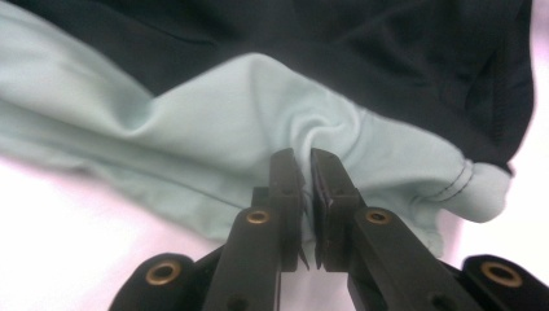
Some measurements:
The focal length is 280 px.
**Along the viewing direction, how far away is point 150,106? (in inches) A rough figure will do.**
4 inches

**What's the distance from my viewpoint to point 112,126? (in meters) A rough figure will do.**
0.10 meters

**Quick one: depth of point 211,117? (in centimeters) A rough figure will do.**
10 centimeters

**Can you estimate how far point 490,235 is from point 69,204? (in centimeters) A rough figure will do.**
17 centimeters

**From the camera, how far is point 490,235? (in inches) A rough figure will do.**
5 inches

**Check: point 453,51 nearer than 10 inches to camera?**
Yes

